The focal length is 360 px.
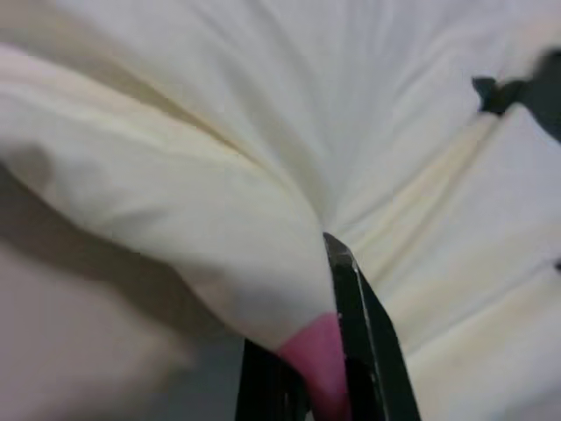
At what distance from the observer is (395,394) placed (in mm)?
60

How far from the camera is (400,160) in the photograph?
0.113 meters

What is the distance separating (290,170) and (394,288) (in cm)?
4.8

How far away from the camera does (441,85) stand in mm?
124

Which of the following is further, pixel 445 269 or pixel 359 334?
pixel 445 269

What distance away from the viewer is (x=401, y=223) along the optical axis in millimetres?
110

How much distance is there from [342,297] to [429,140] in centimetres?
7.4

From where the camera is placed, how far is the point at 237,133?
7.9 cm

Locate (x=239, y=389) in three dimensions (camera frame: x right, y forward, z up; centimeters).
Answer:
(-0.8, 6.1, -3.0)

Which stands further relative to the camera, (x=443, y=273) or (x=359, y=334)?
(x=443, y=273)

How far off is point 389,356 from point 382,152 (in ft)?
0.214

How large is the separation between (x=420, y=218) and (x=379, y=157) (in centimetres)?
2.3

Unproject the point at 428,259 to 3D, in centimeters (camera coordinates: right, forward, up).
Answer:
(4.3, 10.7, -1.4)

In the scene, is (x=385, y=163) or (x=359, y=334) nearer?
(x=359, y=334)

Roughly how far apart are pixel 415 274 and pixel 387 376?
0.158 feet

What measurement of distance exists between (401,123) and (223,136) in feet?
0.208

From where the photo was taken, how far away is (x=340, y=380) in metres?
0.064

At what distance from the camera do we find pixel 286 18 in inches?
3.13

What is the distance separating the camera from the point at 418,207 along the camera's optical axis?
0.369 ft

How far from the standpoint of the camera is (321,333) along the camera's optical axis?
66mm

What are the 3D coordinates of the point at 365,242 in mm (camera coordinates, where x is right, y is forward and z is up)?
(24, 105, -9)
